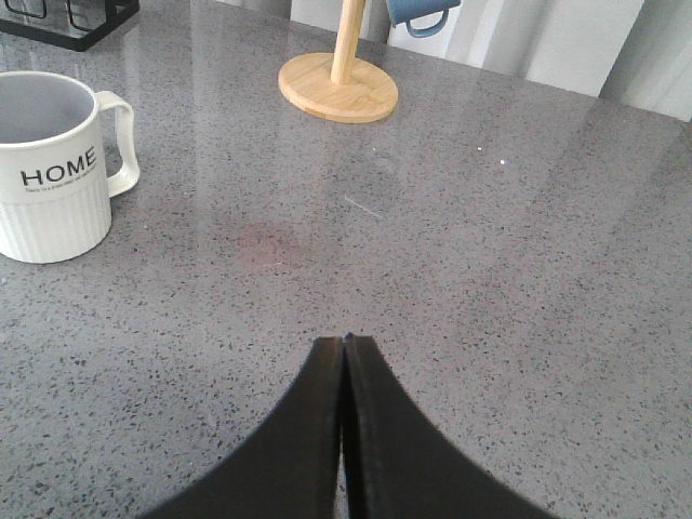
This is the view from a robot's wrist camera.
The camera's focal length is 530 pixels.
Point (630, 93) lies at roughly 69 centimeters from the camera.
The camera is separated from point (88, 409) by 29 centimeters.
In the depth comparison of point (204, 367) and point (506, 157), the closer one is point (204, 367).
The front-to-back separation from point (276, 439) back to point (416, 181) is 42 centimeters.
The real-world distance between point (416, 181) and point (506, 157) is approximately 12 centimeters.
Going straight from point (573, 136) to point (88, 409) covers 55 centimeters.
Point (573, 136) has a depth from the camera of 60 centimeters.
